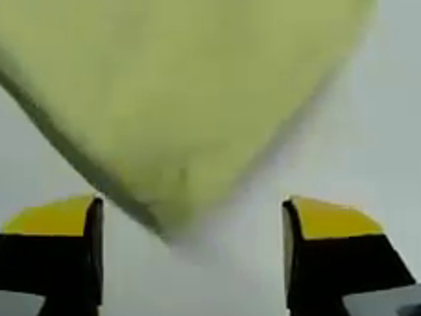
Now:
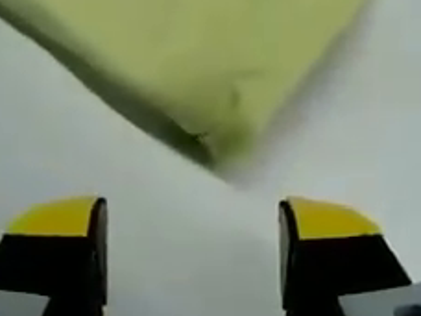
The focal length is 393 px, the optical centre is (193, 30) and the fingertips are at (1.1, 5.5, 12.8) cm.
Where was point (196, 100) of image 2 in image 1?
[148, 167]
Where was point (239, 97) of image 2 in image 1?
[187, 172]
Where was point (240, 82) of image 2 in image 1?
[191, 156]
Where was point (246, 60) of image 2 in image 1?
[201, 127]
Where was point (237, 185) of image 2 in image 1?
[189, 256]
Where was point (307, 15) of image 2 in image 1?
[269, 80]
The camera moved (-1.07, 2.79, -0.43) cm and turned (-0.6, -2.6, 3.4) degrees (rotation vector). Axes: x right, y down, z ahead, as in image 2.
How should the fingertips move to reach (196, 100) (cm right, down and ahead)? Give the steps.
Same point in image 1: (148, 167)
Lens distortion: too large to triangulate
Depth by eye ≈ 17.2 cm
Right of the camera = (x − centre x) × depth ÷ focal length = (196 − 193) × 17.2 ÷ 393 = 0.1 cm
Down from the camera = (y − centre y) × depth ÷ focal length = (100 − 30) × 17.2 ÷ 393 = 3.1 cm
From the fingertips = (right, down, depth) − fingertips = (0.1, 3.1, 17.2) − (1.1, 5.5, 12.8) = (-1.0, -2.4, 4.4) cm
Would the fingertips close on that exact spot? no
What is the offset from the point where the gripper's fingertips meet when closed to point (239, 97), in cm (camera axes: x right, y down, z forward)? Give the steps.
Same point in image 1: (187, 172)
Lens distortion: too large to triangulate
Depth by eye ≈ 16.2 cm
Right of the camera = (x − centre x) × depth ÷ focal length = (239 − 193) × 16.2 ÷ 393 = 1.9 cm
Down from the camera = (y − centre y) × depth ÷ focal length = (97 − 30) × 16.2 ÷ 393 = 2.8 cm
From the fingertips = (right, down, depth) − fingertips = (1.9, 2.8, 16.2) − (1.1, 5.5, 12.8) = (0.8, -2.7, 3.4) cm
Would the fingertips close on that exact spot? no
